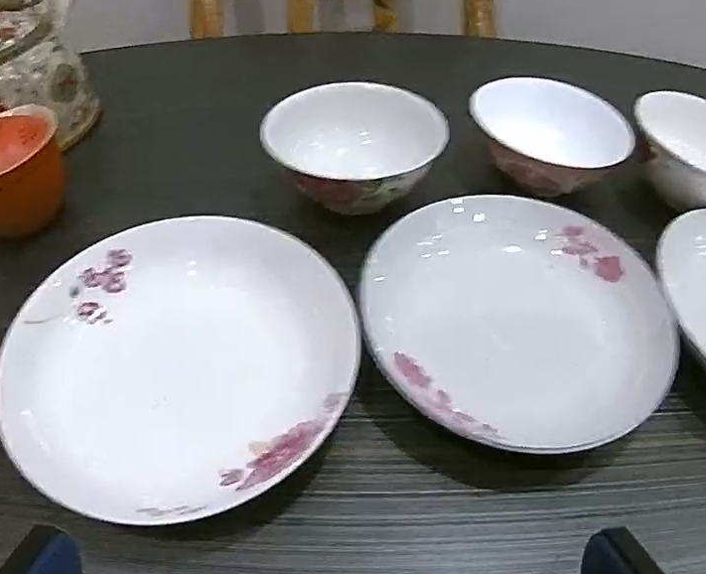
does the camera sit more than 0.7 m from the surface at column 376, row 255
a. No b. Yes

a

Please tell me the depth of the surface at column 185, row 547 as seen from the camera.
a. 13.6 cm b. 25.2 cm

b

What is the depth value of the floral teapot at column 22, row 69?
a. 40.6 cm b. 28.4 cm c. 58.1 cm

a

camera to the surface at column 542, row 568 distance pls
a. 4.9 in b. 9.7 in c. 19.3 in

b

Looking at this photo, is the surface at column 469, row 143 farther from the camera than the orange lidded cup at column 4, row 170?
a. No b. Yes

b

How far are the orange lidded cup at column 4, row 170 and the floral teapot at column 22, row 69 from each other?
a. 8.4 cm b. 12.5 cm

b

